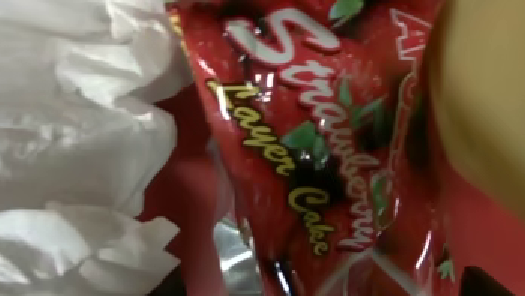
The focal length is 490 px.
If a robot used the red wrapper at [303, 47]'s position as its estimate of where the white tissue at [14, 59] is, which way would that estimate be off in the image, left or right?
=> Right
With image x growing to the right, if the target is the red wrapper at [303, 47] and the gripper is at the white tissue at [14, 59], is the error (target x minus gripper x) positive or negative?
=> Positive
